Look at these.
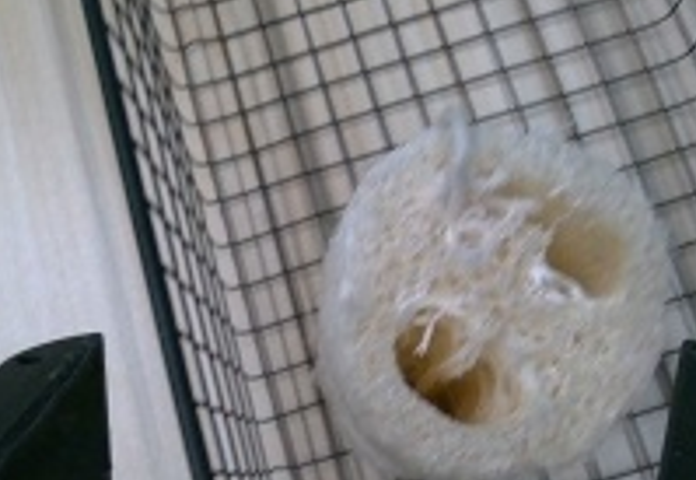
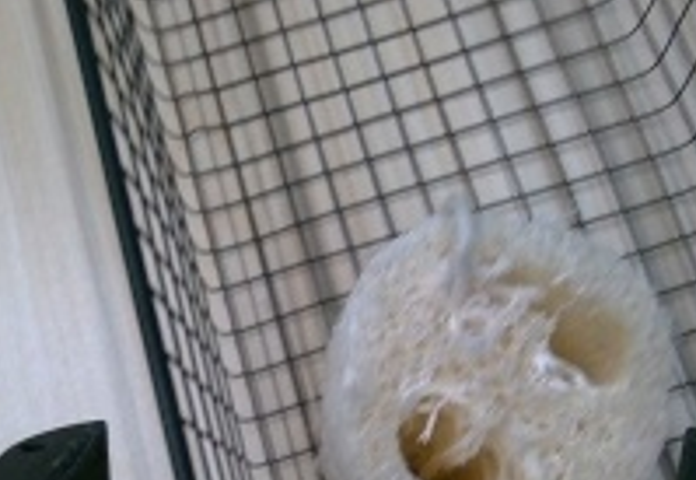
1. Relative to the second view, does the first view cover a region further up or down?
down
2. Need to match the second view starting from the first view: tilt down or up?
up
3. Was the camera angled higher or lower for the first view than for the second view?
lower
